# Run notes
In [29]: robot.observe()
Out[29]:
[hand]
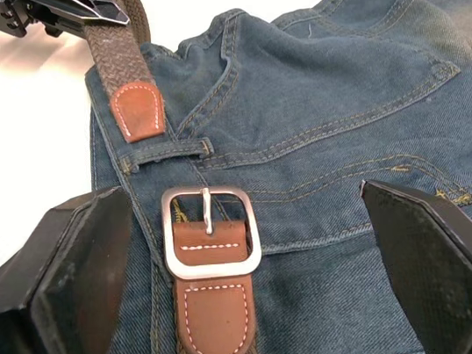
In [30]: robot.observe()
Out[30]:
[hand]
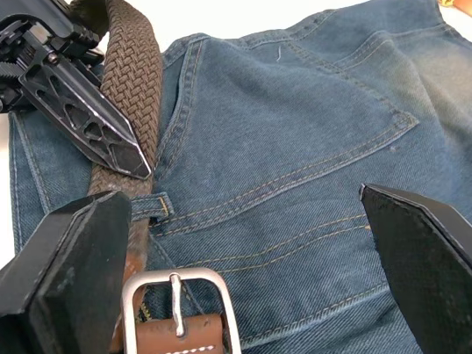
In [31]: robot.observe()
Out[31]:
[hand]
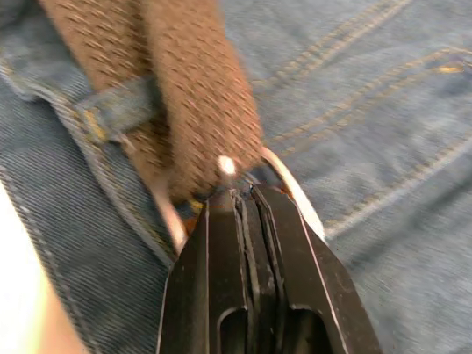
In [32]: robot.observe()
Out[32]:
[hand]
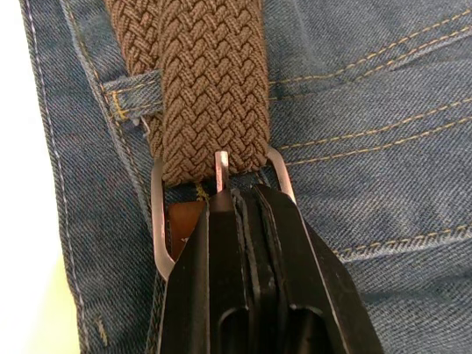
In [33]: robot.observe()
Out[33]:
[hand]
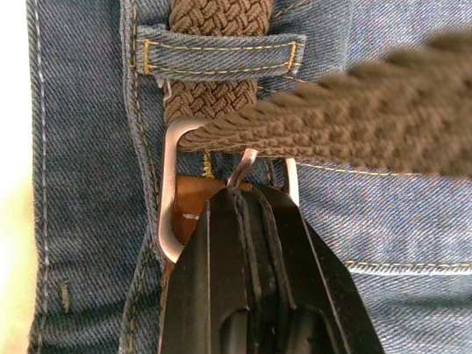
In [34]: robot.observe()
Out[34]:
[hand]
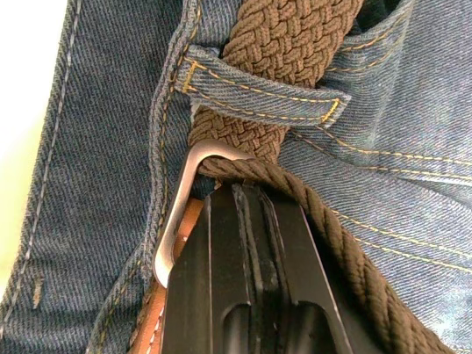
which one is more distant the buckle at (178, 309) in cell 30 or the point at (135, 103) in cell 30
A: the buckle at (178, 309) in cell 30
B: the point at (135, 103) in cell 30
B
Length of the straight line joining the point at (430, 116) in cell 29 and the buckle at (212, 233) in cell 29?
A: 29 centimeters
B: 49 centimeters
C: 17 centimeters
C
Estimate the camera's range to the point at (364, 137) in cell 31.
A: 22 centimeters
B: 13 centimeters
B
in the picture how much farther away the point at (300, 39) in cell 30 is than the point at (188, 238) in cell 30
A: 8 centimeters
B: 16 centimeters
B
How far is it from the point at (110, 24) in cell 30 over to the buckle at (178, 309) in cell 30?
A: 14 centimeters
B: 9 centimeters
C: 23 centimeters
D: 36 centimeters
A
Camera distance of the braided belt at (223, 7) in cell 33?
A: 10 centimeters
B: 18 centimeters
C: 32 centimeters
A
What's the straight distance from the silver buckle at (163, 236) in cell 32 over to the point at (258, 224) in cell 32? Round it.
3 centimeters.
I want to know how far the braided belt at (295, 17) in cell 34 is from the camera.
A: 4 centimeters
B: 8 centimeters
B
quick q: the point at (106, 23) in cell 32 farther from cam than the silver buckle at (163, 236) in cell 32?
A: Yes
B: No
A
